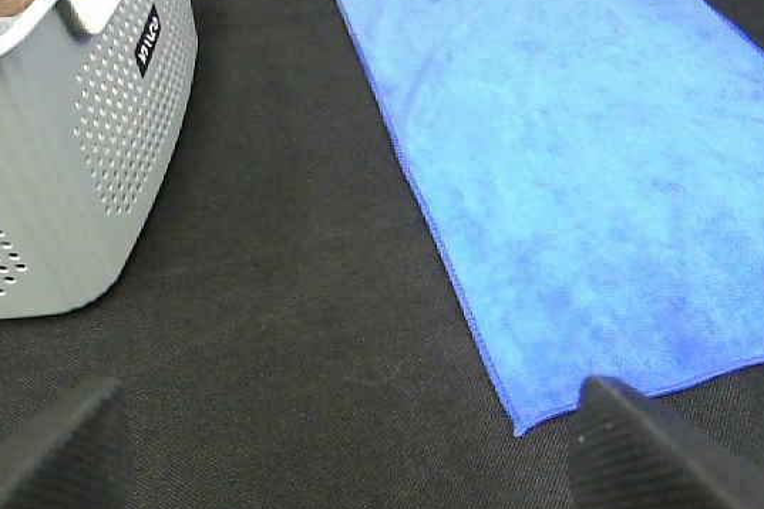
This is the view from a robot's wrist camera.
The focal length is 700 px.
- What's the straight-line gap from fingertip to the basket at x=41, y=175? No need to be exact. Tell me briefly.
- Something like 303 mm.
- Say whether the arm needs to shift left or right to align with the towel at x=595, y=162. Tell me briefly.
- Right!
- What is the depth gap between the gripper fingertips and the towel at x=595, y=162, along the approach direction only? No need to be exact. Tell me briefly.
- Around 404 mm to go.
